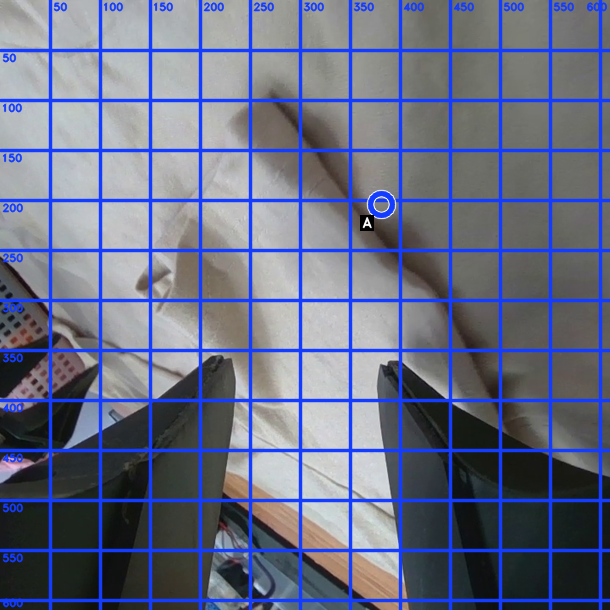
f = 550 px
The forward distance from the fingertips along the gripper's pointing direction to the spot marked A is 1.7 centimeters.
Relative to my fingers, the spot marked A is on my right.
